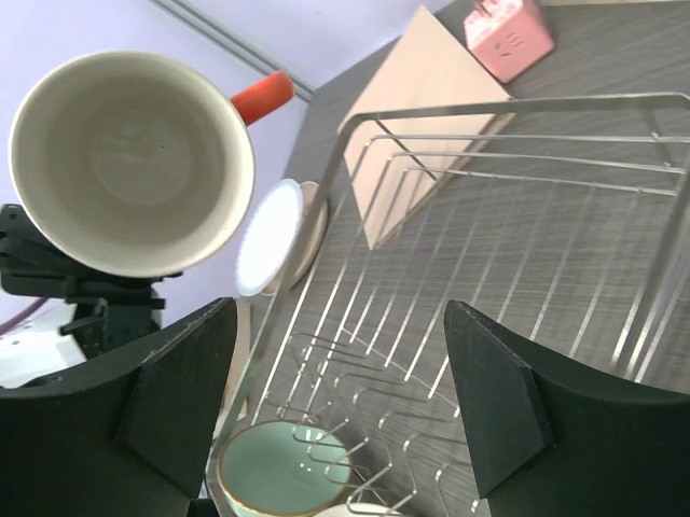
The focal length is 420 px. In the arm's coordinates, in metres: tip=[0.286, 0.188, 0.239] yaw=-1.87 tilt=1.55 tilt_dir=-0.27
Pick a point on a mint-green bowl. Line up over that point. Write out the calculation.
Mint-green bowl: pixel (284, 469)
Spot straight below the gripper: (619, 425)
Offset right in the image ≈ -0.266 m
Offset up in the image ≈ 0.007 m (measured in the arm's xy plane; from this camera angle, the point appears below the landing spot)
Image right, in the arm's axes = (cos(yaw), sin(yaw)) = (cos(-1.87), sin(-1.87)) = (-0.295, -0.956)
Image up, in the arm's axes = (-sin(yaw), cos(yaw)) = (0.956, -0.295)
Move = offset right × image right + offset up × image up = -0.266 × (-0.295, -0.956) + 0.007 × (0.956, -0.295) = (0.085, 0.252) m
Goal = tip + move = (0.286, 0.188) + (0.085, 0.252) = (0.371, 0.440) m
Length of the move = √(0.085² + 0.252²) = 0.266 m
Lined up to begin with (within 0.02 m)? 0.266 ≥ 0.02, so no
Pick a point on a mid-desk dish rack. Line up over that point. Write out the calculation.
Mid-desk dish rack: pixel (556, 232)
Spot straight below the gripper: (619, 425)
Offset right in the image ≈ 0.010 m (measured in the arm's xy plane; from this camera angle, the point appears left of the landing spot)
Offset up in the image ≈ 0.148 m
Image right, in the arm's axes = (cos(yaw), sin(yaw)) = (cos(-1.87), sin(-1.87)) = (-0.295, -0.956)
Image up, in the arm's axes = (-sin(yaw), cos(yaw)) = (0.956, -0.295)
Move = offset right × image right + offset up × image up = 0.010 × (-0.295, -0.956) + 0.148 × (0.956, -0.295) = (0.139, -0.053) m
Goal = tip + move = (0.286, 0.188) + (0.139, -0.053) = (0.425, 0.135) m
Length of the move = √(0.139² + (-0.053)²) = 0.149 m
Lined up to begin with (within 0.02 m)? 0.149 ≥ 0.02, so no
